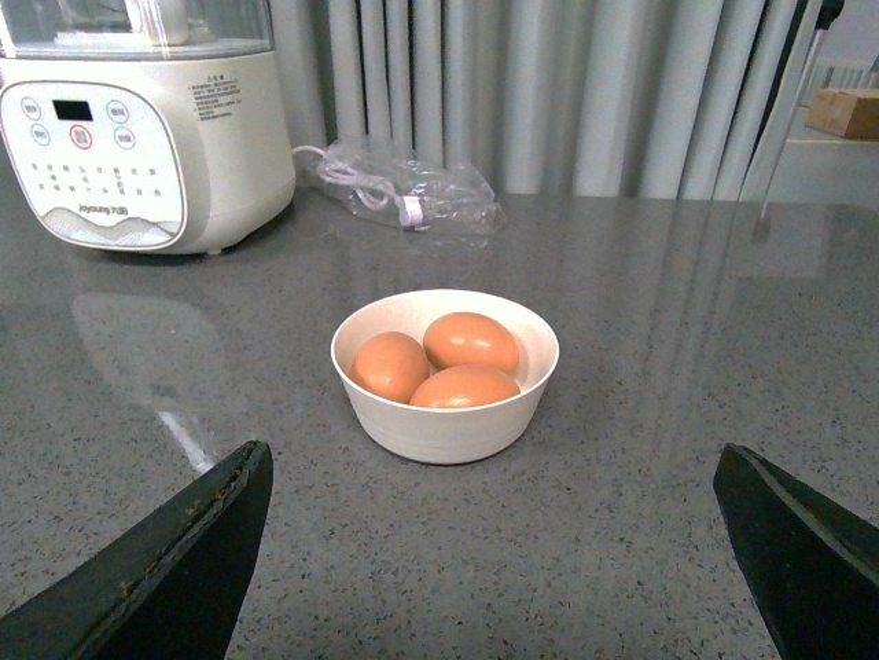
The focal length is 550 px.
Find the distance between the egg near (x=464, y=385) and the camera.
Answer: It's 25.6 cm away.
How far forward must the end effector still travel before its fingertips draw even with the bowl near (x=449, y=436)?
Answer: Looks like 11.6 cm.
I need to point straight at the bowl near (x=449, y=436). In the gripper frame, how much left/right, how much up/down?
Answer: It's 0.4 cm to the left and 9.3 cm down in the gripper's frame.
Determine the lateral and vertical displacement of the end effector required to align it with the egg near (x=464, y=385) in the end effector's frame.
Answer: To line the gripper up with the egg near (x=464, y=385) in its own frame, it should move 0.3 cm to the right and 7.8 cm down.
